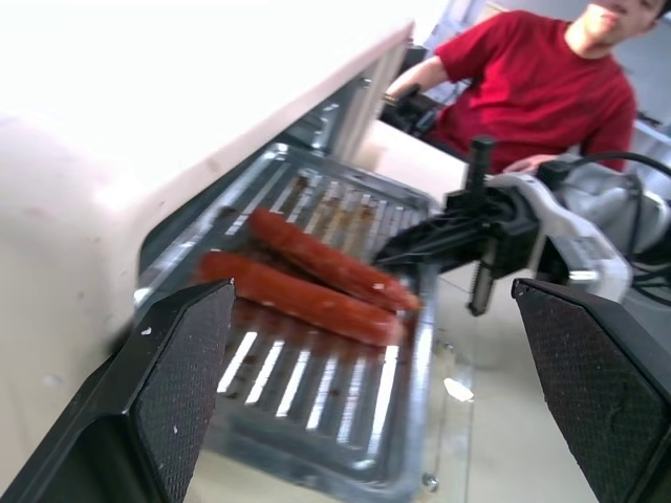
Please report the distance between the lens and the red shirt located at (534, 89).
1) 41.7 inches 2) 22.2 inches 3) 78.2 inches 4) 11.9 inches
1
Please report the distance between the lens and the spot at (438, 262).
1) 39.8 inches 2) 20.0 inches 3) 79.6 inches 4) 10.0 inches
4
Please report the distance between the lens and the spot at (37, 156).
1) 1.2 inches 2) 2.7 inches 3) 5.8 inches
2
